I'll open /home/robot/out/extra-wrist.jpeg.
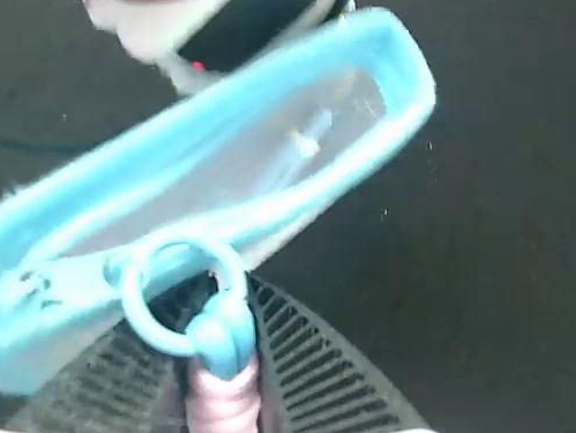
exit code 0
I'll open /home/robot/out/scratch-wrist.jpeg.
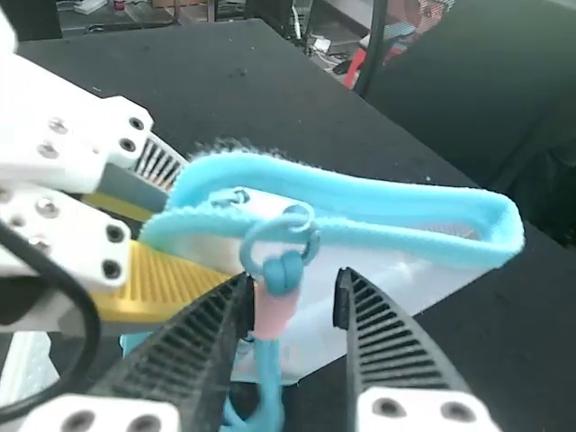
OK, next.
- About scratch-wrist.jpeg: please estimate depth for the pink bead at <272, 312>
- 139 millimetres.
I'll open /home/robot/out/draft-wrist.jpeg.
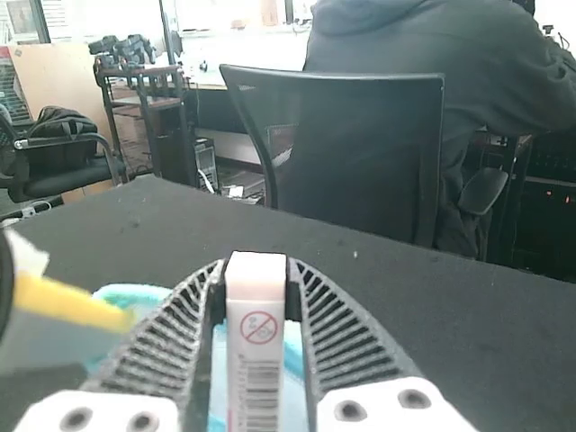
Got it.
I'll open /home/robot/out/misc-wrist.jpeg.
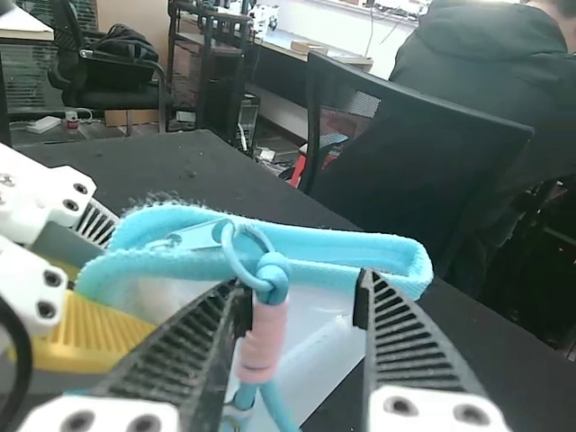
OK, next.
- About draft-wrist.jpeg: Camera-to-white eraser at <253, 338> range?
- 130 millimetres.
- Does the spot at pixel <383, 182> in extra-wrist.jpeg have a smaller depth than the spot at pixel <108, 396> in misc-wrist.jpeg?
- No.
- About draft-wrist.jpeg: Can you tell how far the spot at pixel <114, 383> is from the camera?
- 80 millimetres.
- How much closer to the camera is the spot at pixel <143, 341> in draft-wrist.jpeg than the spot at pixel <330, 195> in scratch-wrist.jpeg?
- 41 millimetres.
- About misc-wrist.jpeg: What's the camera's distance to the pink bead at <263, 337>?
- 137 millimetres.
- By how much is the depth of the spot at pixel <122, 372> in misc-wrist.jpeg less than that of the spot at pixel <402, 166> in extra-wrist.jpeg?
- 269 millimetres.
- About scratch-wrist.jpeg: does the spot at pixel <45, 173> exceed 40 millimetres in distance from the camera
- Yes.
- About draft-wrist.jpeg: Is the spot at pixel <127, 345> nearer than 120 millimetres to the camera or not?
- Yes.
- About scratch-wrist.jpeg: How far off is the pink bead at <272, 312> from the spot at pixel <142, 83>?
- 440 millimetres.
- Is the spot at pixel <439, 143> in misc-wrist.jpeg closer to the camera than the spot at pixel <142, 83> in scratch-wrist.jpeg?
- No.
